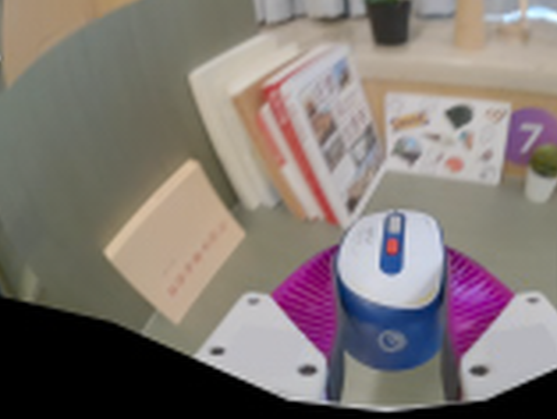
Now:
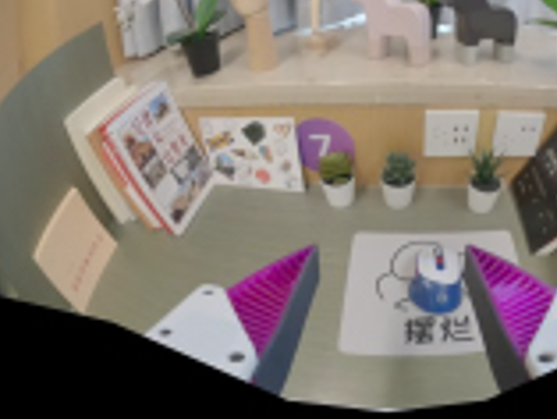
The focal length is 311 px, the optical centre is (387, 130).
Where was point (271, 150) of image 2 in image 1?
[474, 137]
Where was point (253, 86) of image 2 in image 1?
[471, 65]
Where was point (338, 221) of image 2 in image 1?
[541, 216]
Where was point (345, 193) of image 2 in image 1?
[549, 187]
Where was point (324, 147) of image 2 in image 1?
[532, 138]
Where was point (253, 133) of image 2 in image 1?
[458, 116]
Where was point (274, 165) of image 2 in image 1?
[473, 153]
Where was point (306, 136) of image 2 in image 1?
[518, 125]
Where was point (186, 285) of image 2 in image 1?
hidden
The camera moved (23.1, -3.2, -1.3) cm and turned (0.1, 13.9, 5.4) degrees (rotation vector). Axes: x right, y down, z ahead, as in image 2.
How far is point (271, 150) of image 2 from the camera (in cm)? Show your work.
In image 1: (474, 137)
Lens distortion: too large to triangulate
Estimated depth ≈ 54.0 cm
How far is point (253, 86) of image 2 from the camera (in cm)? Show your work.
In image 1: (471, 65)
Lens distortion: too large to triangulate
Estimated depth ≈ 48.6 cm
